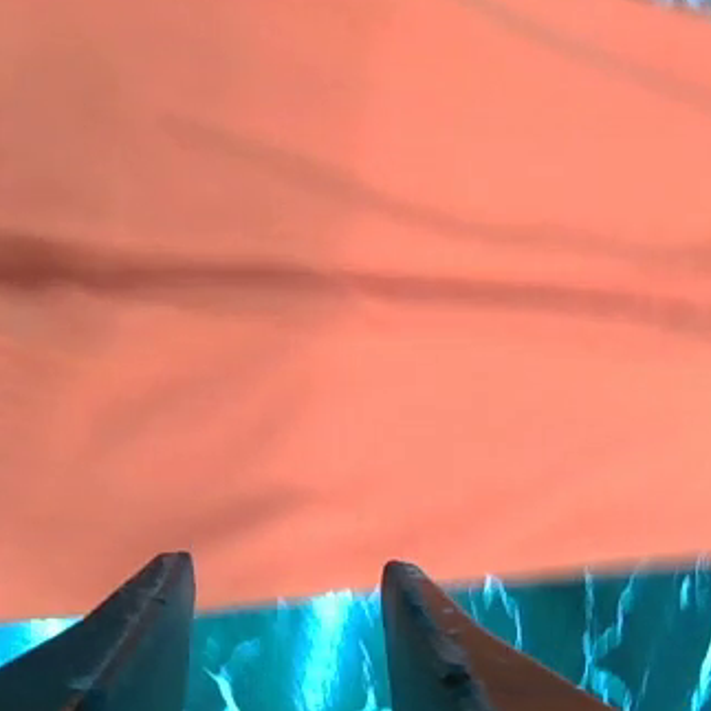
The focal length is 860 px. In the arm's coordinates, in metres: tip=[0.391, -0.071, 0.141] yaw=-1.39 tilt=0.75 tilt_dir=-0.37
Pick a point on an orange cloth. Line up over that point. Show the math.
Orange cloth: at (355, 249)
Going straight down, the gripper lands at: (110, 441)
Offset right in the picture: about 0.079 m
Offset up in the picture: about 0.057 m
Picture right, in the arm's axes = (cos(yaw), sin(yaw)) = (cos(-1.39), sin(-1.39)) = (0.180, -0.984)
Picture up, in the arm's axes = (-sin(yaw), cos(yaw)) = (0.984, 0.180)
Move = offset right * picture right + offset up * picture up = 0.079 * (0.180, -0.984) + 0.057 * (0.984, 0.180) = (0.070, -0.067) m
Goal = tip + move = (0.391, -0.071) + (0.070, -0.067) = (0.461, -0.138) m
Distance to move = sqrt(0.070^2 + (-0.067)^2) = 0.097 m
Lined up before moving (within 0.02 m)? 0.097 >= 0.02, so no
